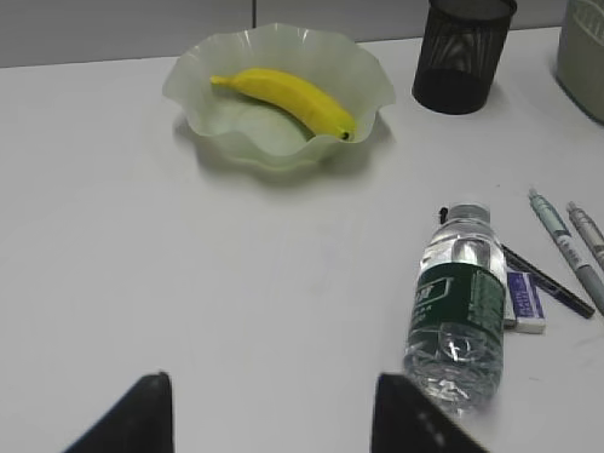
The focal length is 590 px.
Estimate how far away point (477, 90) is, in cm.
60.1
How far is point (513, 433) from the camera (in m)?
0.381
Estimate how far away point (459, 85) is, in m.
0.595
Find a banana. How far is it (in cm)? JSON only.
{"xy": [283, 90], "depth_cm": 59.1}
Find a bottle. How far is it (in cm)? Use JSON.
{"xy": [453, 357], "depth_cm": 36.2}
